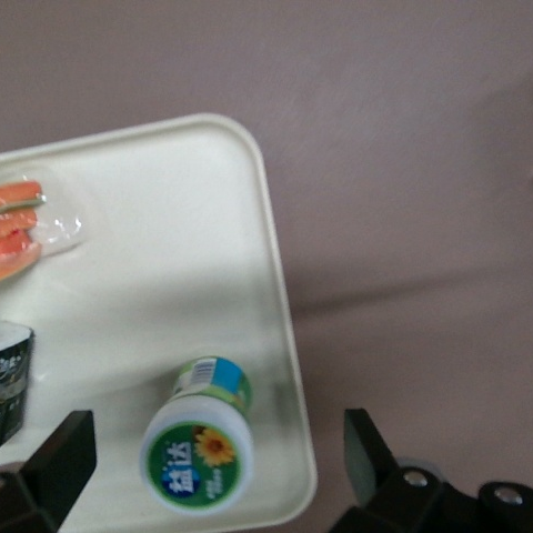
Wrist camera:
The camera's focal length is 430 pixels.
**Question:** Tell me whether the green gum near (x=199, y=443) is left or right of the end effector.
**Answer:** From what I can see, left.

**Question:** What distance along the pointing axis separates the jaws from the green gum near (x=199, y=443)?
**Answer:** The green gum near (x=199, y=443) is 4.0 cm ahead.

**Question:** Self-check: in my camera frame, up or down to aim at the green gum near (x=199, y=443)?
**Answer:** Go down.

